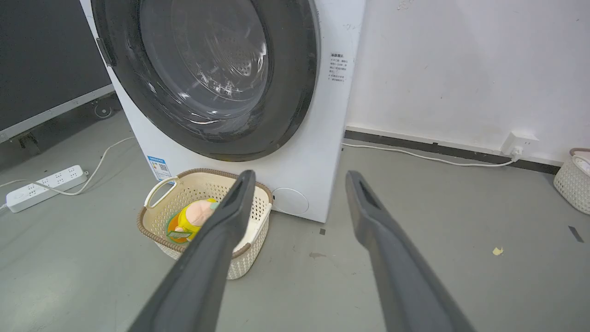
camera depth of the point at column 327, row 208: 24.8 inches.
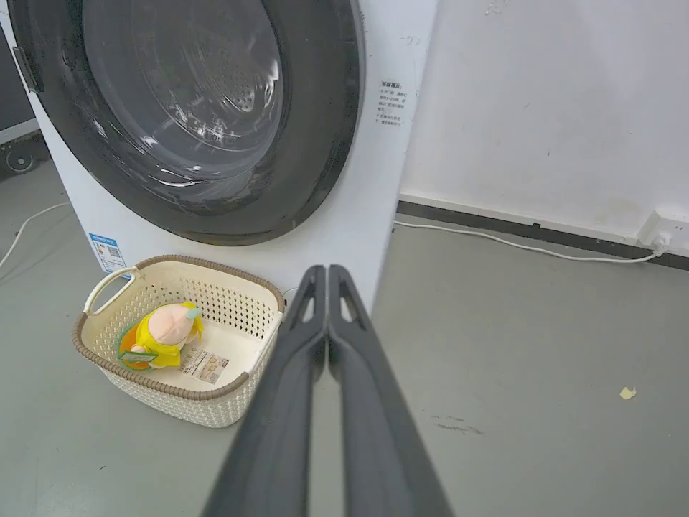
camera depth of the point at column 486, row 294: 34.3 inches.
